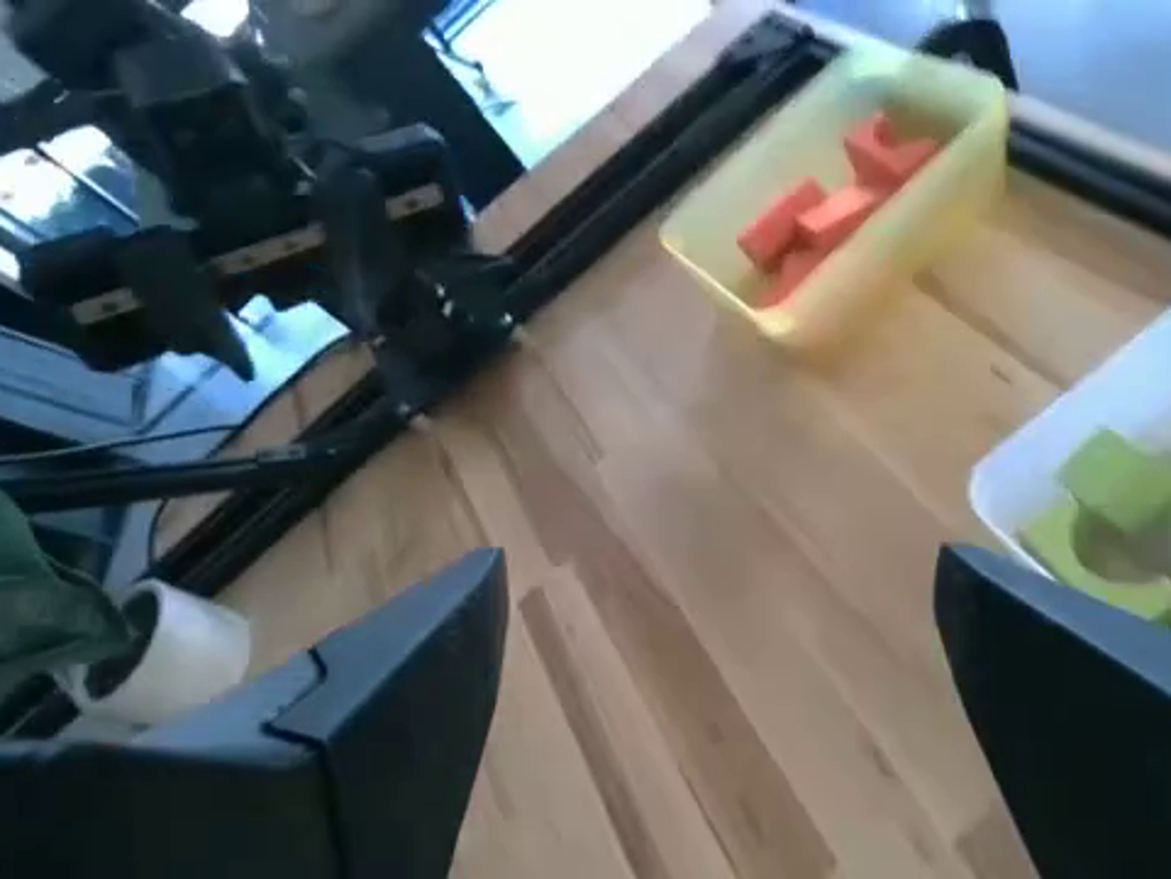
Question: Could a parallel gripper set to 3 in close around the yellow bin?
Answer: no

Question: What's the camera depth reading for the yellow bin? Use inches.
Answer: about 18.3 in

